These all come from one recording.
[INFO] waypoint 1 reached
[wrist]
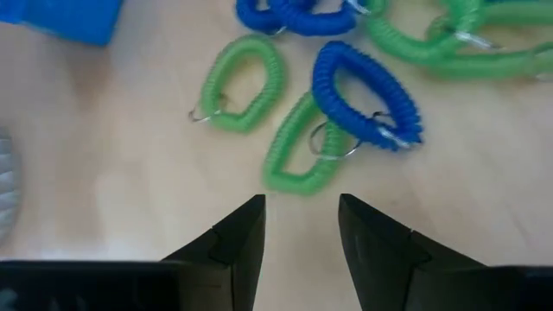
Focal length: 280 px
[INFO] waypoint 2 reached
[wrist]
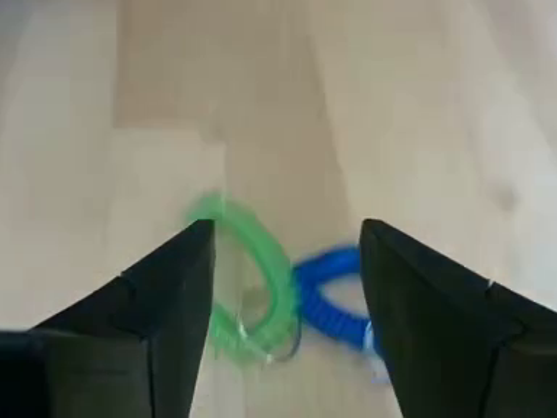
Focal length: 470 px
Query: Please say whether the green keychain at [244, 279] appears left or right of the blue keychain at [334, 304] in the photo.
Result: Left
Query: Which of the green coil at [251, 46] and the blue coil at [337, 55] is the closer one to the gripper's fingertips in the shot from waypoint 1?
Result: The blue coil
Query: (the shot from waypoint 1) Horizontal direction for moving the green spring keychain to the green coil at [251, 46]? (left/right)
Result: Left
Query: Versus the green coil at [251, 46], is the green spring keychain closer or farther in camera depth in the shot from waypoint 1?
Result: Closer
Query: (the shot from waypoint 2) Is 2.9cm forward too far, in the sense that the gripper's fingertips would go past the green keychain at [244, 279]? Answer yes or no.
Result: No
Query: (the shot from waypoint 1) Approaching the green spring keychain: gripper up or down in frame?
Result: Up
